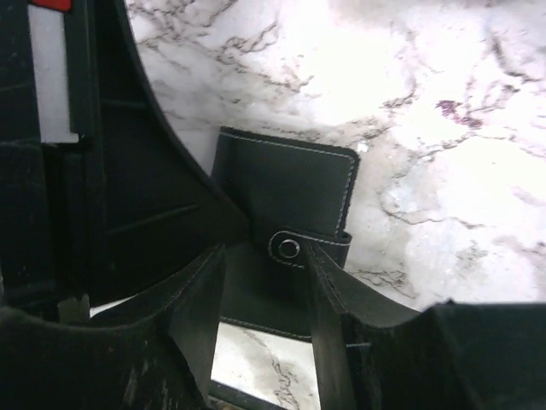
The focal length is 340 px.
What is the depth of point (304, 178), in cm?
16.2
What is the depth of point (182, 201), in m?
0.133
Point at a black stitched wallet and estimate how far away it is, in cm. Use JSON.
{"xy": [291, 185], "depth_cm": 16.4}
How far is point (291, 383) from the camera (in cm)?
21.7
